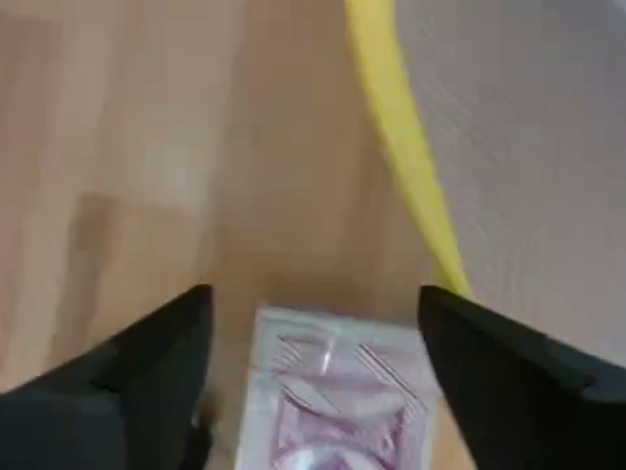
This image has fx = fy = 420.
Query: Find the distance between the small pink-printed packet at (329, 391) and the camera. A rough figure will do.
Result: around 15 centimeters
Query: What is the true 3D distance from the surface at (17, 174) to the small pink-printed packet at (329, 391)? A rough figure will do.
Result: around 14 centimeters
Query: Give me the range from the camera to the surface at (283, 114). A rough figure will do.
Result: around 17 centimeters
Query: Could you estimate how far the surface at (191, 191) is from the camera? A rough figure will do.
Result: around 16 centimeters
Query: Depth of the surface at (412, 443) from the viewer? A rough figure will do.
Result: around 15 centimeters
